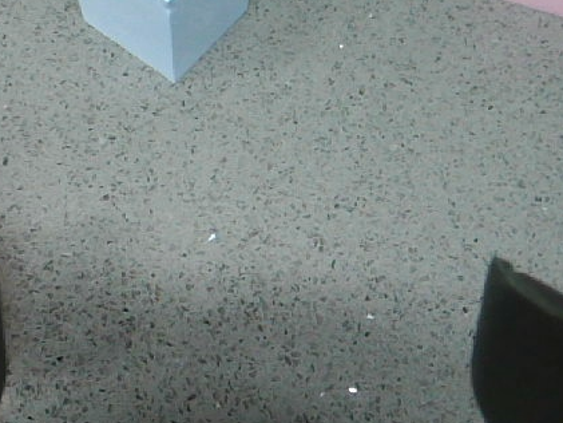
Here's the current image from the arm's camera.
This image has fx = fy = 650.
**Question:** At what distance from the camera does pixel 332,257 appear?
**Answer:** 28.7 cm

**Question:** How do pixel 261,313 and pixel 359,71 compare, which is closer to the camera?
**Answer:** pixel 261,313

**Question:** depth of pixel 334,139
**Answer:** 31.0 cm

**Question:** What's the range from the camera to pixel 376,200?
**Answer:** 30.1 cm

